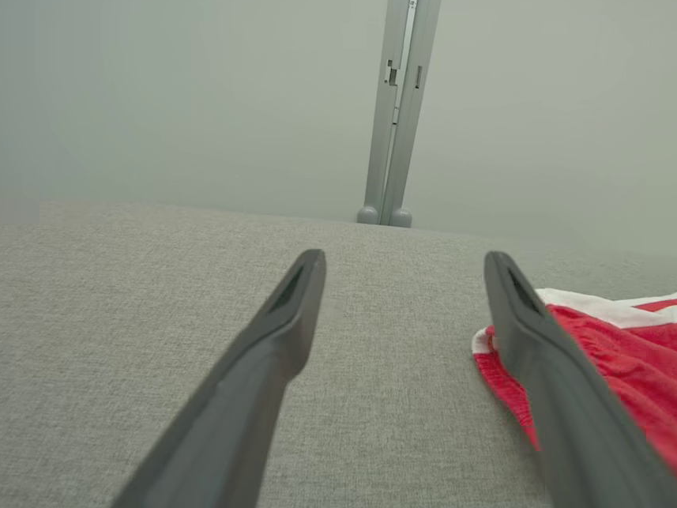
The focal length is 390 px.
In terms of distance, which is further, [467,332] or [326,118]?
[326,118]

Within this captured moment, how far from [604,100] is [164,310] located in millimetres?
744

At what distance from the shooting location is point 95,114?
661 mm

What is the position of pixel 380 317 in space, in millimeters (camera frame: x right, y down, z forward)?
(31, 46, 280)

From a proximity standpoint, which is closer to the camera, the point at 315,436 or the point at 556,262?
the point at 315,436

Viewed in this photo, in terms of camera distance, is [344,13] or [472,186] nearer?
[344,13]

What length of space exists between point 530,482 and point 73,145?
2.619 ft

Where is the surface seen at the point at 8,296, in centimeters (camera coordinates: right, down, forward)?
(-22.2, 2.9, 28.4)

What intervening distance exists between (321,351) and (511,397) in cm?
11.7

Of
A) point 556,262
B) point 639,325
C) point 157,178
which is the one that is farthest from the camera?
point 157,178

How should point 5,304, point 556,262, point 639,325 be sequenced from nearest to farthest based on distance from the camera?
point 639,325 < point 5,304 < point 556,262

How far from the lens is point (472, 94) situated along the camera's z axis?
62.0cm

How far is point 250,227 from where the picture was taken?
1.271ft

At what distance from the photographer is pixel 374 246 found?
0.372 meters

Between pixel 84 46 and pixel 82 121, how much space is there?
0.119 metres

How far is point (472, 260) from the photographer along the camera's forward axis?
36.6cm

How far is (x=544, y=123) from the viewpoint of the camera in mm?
638

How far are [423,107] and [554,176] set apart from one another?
0.297 metres

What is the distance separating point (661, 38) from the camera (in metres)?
0.551

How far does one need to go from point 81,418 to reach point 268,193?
558 millimetres

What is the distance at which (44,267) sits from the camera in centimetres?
31.4

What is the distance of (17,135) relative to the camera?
68.3 centimetres

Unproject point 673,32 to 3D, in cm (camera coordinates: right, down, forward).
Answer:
(55.7, -37.2, 54.5)
